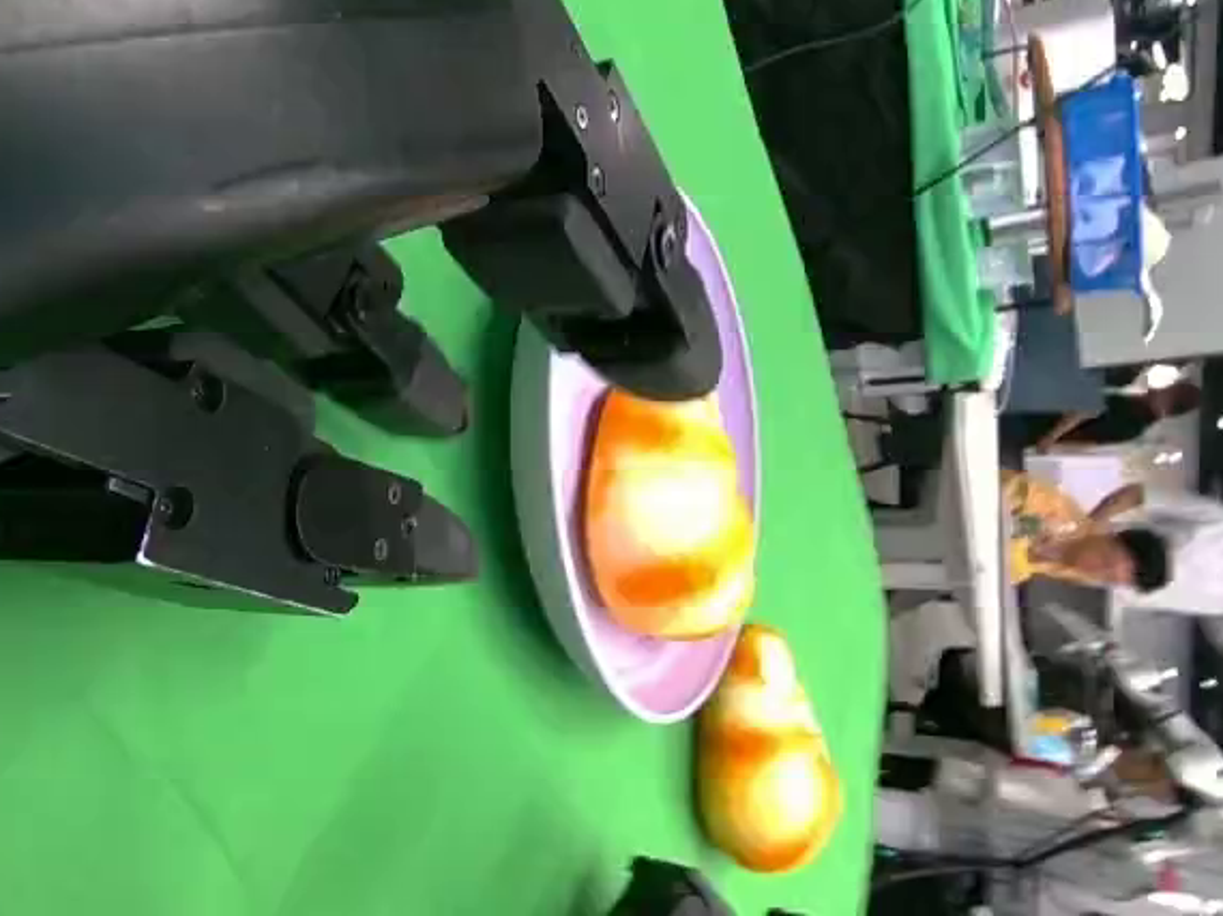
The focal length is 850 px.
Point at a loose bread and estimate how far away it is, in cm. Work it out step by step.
Position in the image: (767, 766)
Endpoints: (767, 627), (767, 872)
Span in pixels = 872 - 627 = 245 px
Actual span ≈ 10.0 cm
Distance = focal length · actual span / span in pixels = 850 · 10.0 / 245 = 34.7 cm
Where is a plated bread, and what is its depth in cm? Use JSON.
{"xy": [666, 509], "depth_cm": 27.1}
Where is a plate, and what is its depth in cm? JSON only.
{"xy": [543, 533], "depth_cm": 23.1}
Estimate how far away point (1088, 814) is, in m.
2.24
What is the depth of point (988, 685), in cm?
134.6
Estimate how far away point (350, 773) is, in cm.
19.1
